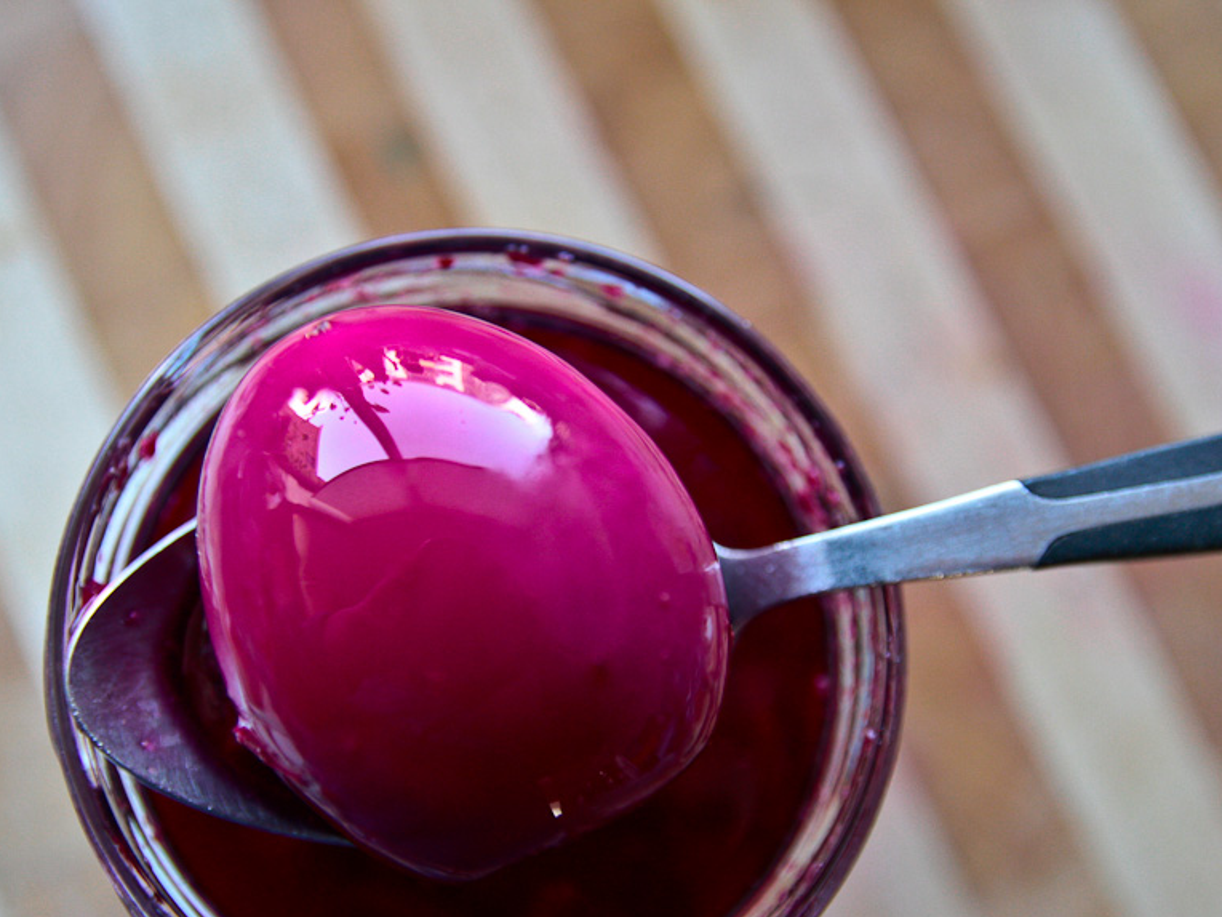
Determine whether the pink pickled egg seen at <451, 586> is narrower than 70 mm. Yes or no? Answer: yes
